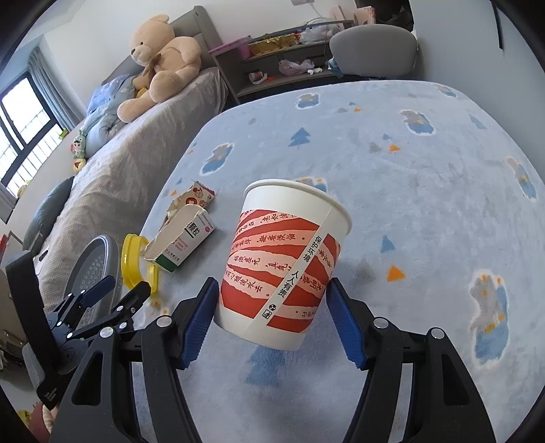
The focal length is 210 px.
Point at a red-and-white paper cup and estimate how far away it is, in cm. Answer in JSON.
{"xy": [283, 266], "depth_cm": 9.5}
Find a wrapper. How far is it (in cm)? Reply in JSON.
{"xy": [194, 198], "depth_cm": 25.6}
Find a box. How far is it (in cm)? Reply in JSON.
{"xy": [184, 242], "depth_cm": 21.2}
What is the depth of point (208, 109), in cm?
109.8
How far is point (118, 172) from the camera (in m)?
0.60
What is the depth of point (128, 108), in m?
0.96
